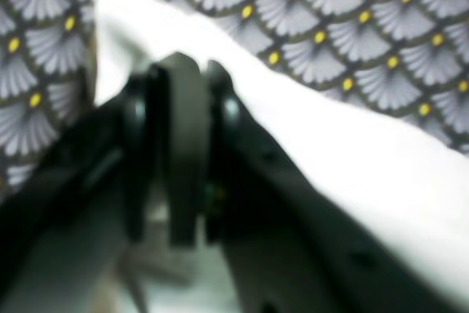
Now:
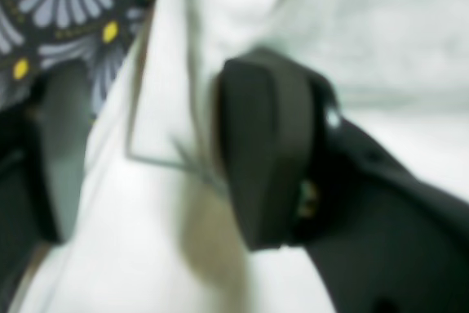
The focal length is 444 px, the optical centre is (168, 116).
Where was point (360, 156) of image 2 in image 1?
on the gripper
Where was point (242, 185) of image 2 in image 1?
on the gripper
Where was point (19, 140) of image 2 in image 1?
on the gripper
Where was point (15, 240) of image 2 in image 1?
on the gripper
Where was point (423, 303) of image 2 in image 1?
on the gripper
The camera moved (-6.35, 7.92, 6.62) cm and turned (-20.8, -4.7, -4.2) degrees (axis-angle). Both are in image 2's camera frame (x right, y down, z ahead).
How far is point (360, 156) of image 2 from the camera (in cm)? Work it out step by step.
Match in image 1: it moves with the camera, so can't triangulate
Depth by eye: about 7.9 cm
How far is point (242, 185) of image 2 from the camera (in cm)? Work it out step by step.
Match in image 1: it moves with the camera, so can't triangulate
Depth by eye: about 10.0 cm
